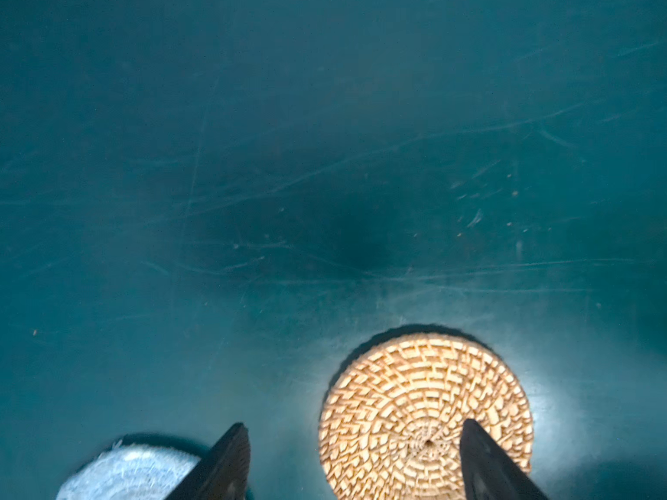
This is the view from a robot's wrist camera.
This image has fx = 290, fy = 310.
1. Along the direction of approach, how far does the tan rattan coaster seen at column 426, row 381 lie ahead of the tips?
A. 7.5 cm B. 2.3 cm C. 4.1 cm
C
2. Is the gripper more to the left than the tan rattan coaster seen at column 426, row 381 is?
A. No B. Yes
B
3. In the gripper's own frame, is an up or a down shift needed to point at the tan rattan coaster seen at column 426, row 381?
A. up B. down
B
